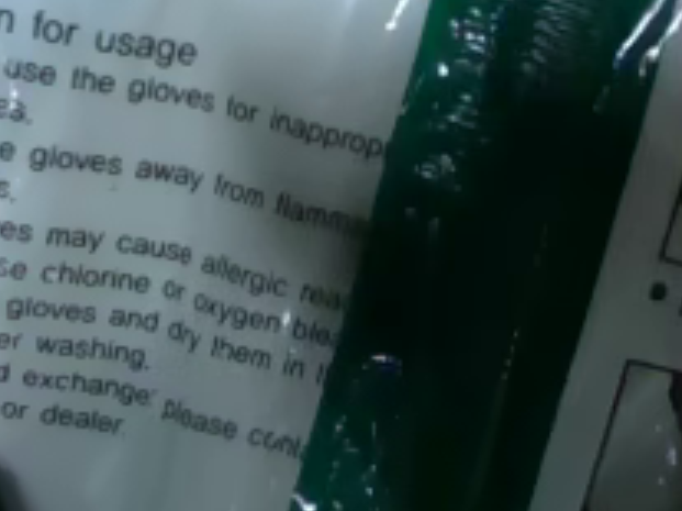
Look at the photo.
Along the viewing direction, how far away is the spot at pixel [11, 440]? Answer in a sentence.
The photo places the spot at pixel [11, 440] at a depth of 96 mm.
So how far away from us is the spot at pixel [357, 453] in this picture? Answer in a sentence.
Relative to the camera, the spot at pixel [357, 453] sits at a depth of 91 mm.
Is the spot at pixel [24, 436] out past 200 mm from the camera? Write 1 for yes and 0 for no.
0
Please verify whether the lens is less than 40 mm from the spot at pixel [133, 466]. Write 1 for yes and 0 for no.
0
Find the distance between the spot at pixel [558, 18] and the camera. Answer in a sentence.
From the lens, the spot at pixel [558, 18] is about 79 mm away.
